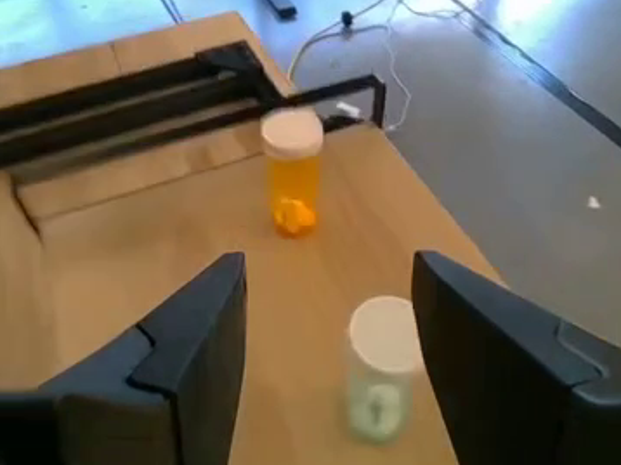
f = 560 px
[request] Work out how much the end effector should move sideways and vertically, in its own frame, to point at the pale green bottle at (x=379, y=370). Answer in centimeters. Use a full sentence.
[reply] It's 1.7cm to the right and 5.6cm down in the gripper's frame.
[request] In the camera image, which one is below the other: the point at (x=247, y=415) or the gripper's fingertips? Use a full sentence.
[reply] The point at (x=247, y=415) appears below the gripper's fingertips in the camera image.
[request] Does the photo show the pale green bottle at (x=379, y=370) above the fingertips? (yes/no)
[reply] No.
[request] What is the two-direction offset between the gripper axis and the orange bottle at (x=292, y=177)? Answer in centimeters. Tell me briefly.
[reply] The gripper should go 0.8cm to the left and 3.3cm down.
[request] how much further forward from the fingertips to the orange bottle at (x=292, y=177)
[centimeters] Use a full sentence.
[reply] The approach-axis offset between the TCP and the orange bottle at (x=292, y=177) is 14.1cm.
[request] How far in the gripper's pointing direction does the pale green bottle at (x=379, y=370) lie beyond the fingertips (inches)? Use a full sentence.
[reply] Moving straight along its axis, the tool tip reaches the level of the pale green bottle at (x=379, y=370) after 1.6in.
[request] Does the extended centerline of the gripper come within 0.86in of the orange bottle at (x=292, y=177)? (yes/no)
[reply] no
